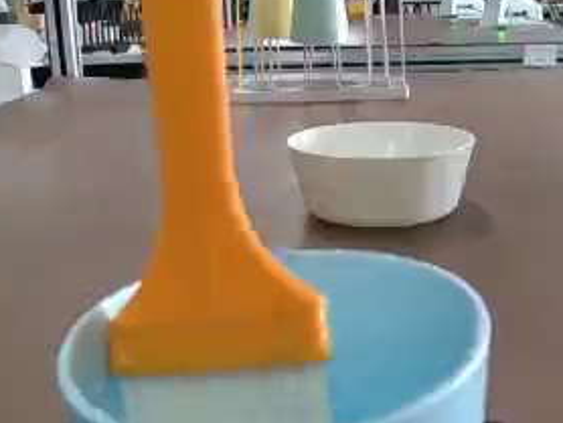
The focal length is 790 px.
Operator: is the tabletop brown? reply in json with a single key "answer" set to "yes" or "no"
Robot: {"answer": "yes"}
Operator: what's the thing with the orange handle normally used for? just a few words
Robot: brushing or spreading liquids
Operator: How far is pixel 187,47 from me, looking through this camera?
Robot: 115 mm
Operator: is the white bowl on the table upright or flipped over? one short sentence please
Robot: The white bowl is upright.
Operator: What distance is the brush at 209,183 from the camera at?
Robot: 120 mm
